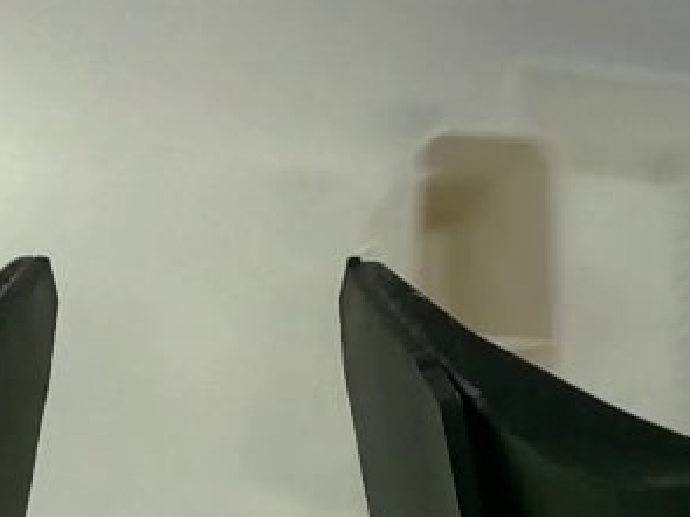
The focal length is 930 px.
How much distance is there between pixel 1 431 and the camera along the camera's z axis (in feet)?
0.360

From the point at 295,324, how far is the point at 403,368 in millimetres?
299

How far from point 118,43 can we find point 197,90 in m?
0.041

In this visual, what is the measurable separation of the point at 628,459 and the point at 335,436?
33.6cm

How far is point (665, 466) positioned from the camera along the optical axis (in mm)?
71

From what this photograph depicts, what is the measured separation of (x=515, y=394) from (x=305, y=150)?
0.324m

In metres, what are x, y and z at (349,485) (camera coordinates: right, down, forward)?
(0.000, 0.094, 0.403)

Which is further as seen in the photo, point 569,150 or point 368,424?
point 569,150

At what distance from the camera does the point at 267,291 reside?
40.1cm

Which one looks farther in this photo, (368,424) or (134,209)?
(134,209)

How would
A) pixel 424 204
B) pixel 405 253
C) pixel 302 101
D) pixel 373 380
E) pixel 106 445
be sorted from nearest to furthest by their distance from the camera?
pixel 373 380
pixel 405 253
pixel 424 204
pixel 106 445
pixel 302 101

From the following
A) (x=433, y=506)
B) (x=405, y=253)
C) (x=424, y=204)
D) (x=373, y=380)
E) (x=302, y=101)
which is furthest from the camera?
(x=302, y=101)

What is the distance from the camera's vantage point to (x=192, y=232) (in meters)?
0.395

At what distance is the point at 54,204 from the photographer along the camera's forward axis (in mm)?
382

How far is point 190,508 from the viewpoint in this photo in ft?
1.266

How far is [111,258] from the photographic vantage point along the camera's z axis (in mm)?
386

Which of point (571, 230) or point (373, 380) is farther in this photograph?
point (571, 230)

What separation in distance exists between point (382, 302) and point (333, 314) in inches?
11.23

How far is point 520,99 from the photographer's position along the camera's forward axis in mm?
352

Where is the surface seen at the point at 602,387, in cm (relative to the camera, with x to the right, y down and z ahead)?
(10.9, 5.4, 42.9)

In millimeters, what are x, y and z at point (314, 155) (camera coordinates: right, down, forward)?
(-14, -46, 411)

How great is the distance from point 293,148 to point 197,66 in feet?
0.184

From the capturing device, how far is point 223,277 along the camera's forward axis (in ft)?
1.301
